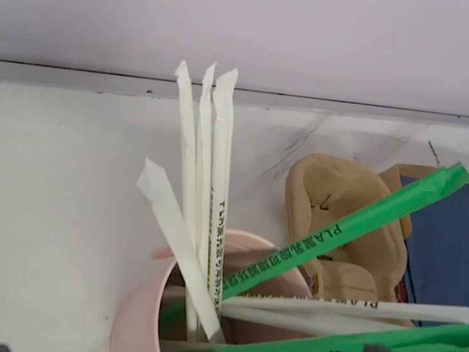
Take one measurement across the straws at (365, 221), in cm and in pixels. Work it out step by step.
Actual size ≈ 14.3 cm
Edges: (221, 293), (466, 171)
Size in pixels = sqrt((466 - 221)^2 + (293 - 171)^2) = 274 px
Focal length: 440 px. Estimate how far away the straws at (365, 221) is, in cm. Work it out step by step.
Distance = focal length * actual size / size in pixels = 440 * 14.3 / 274 = 23.0 cm
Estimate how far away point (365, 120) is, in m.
0.499
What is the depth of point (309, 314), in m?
0.231
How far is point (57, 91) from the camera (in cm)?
37.9
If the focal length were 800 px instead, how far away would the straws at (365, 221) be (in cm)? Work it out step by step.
Distance = focal length * actual size / size in pixels = 800 * 14.3 / 274 = 41.8 cm
